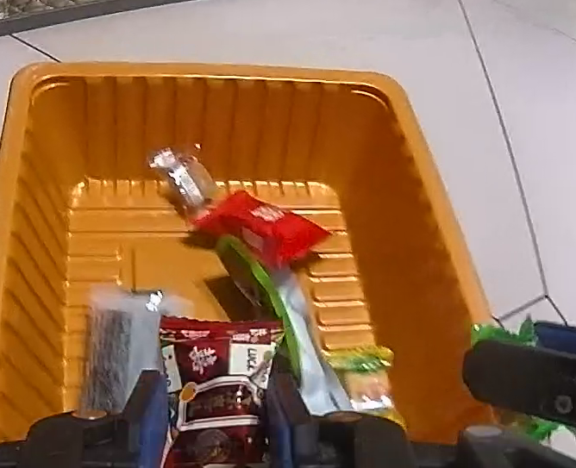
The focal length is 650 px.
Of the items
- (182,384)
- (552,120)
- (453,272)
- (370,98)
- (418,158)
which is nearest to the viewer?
(182,384)

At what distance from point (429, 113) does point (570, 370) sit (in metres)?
0.333

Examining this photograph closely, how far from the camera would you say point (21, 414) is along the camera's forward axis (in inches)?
8.95

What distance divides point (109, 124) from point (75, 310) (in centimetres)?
10.4

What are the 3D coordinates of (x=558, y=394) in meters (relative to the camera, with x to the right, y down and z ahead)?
(0.072, 0.042, 0.156)

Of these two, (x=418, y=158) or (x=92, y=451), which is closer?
(x=92, y=451)

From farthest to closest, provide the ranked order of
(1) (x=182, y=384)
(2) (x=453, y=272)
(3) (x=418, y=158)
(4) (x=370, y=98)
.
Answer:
(4) (x=370, y=98)
(3) (x=418, y=158)
(2) (x=453, y=272)
(1) (x=182, y=384)

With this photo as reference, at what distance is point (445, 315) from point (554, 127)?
276 mm

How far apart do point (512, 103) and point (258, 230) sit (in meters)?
0.283

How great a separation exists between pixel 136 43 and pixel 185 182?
16.1 cm

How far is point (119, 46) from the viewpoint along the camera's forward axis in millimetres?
446

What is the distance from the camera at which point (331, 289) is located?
1.131 ft

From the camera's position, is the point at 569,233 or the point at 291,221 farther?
the point at 569,233

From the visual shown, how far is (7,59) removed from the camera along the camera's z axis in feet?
1.370

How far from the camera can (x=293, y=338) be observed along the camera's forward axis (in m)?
0.287

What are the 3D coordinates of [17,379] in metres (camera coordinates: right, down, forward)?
(-0.104, 0.057, 0.230)

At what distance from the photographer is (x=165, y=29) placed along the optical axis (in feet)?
1.532

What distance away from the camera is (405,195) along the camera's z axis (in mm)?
329

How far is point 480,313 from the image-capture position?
0.273 metres

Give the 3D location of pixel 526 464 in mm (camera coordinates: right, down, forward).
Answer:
(36, 34, 88)

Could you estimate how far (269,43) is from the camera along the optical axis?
1.573ft

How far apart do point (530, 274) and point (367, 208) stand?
0.119 meters

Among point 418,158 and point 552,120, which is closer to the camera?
point 418,158
